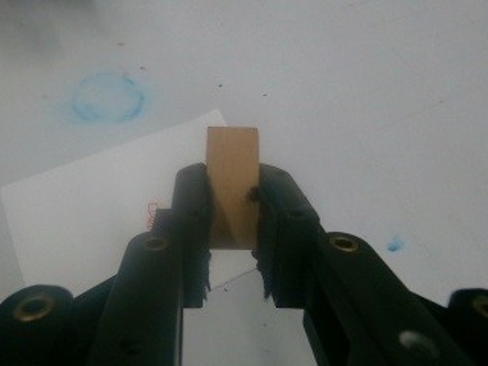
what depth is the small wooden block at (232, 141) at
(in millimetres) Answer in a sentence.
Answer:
The depth of the small wooden block at (232, 141) is 97 mm.
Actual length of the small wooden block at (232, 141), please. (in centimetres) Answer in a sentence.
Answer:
The physical length of the small wooden block at (232, 141) comes to roughly 4 cm.
